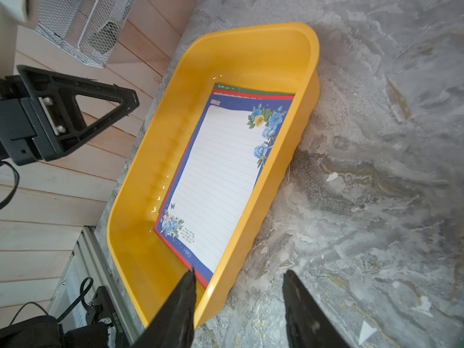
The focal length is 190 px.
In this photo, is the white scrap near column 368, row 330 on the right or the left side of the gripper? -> Right.
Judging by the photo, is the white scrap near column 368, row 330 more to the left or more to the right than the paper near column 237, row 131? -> Right.
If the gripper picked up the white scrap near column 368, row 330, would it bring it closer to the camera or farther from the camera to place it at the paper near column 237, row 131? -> Farther.
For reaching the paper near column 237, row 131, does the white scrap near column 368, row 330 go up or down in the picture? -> Up.
